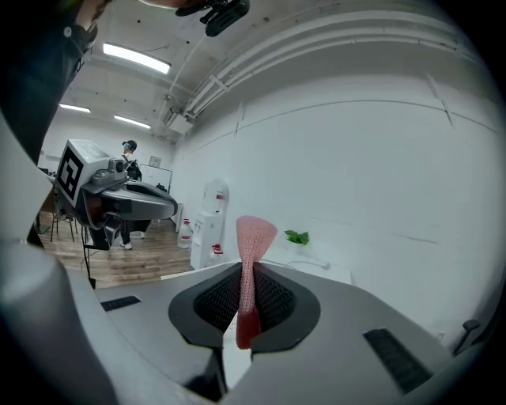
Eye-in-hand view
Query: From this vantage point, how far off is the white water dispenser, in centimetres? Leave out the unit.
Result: 144.6
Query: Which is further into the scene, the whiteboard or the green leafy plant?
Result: whiteboard
